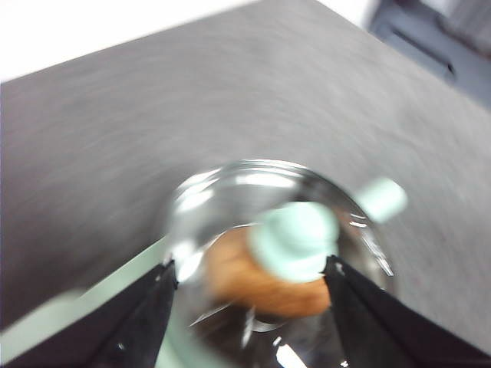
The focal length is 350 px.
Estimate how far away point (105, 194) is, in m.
0.37
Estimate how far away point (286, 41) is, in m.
0.65
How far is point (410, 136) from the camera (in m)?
0.58
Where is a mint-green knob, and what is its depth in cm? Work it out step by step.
Location: (294, 237)
Edges: (293, 202), (293, 281)
Size in the image = 281 − 202 = 79 px
True size ≈ 4.4 cm
Depth = focal length × true size / size in the image = 350 × 4.4 / 79 = 19.5 cm
